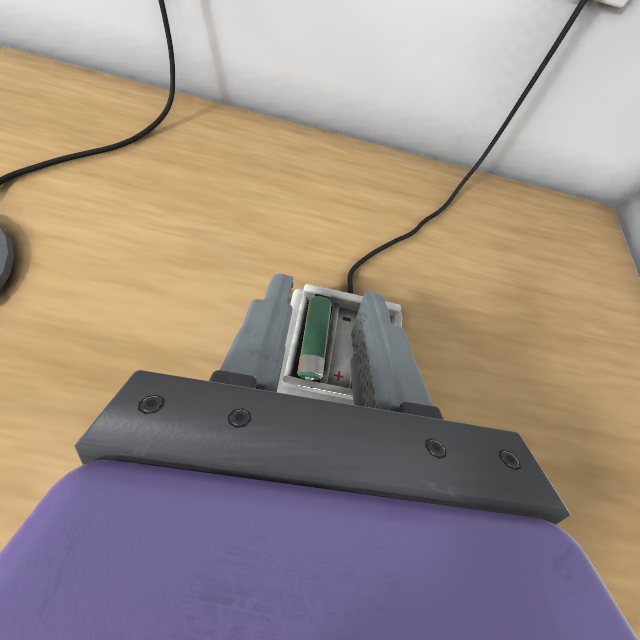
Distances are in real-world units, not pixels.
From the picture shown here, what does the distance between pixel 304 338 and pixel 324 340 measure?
0.01 metres

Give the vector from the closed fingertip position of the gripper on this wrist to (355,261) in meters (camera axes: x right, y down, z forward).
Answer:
(0.027, -0.041, 0.084)

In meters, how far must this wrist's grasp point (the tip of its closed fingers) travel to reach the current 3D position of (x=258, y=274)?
0.09

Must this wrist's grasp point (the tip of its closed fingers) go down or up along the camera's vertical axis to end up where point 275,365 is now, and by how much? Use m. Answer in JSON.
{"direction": "down", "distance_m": 0.022}

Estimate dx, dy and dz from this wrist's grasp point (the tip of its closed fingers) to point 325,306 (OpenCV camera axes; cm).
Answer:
(0.1, -0.1, 2.0)

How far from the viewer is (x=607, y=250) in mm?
287

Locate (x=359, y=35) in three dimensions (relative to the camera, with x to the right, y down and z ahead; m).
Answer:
(0.033, -0.236, 0.236)

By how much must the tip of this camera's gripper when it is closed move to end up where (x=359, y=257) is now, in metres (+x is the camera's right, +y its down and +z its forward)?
(0.031, -0.045, 0.087)

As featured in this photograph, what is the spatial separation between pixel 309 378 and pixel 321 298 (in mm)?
49

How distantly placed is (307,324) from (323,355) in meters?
0.02

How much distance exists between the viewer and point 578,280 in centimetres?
26.4

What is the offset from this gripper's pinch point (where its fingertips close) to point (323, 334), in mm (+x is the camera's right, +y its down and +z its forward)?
(0, 16, 14)

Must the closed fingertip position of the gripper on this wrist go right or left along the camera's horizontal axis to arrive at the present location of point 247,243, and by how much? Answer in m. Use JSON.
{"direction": "left", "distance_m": 0.061}

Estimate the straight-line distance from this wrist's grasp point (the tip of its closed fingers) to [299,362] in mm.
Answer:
36

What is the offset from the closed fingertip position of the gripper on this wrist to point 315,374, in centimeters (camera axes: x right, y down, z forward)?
(-0.5, 3.7, 0.4)

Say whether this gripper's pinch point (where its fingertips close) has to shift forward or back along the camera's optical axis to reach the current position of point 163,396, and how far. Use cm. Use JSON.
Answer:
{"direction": "back", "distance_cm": 9.4}

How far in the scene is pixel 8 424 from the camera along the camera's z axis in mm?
158

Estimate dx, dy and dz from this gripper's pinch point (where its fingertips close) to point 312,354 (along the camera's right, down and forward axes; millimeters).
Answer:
(-6, 27, 7)

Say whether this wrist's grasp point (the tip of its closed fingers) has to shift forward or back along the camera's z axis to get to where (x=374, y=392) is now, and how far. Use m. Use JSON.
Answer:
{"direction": "back", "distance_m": 0.060}

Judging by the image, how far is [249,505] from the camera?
0.05m
